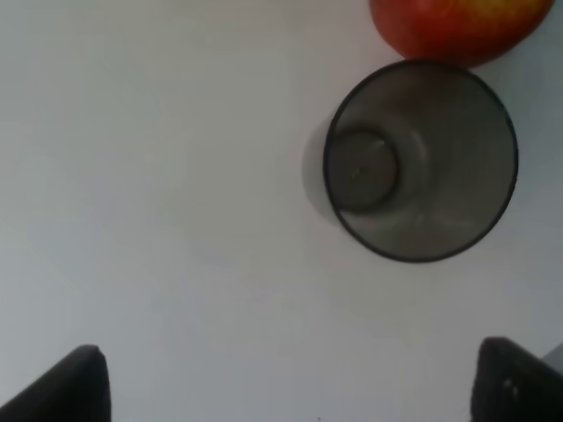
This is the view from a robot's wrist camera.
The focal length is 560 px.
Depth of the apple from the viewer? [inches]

9.2 inches

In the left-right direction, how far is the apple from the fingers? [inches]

right 3.1 inches

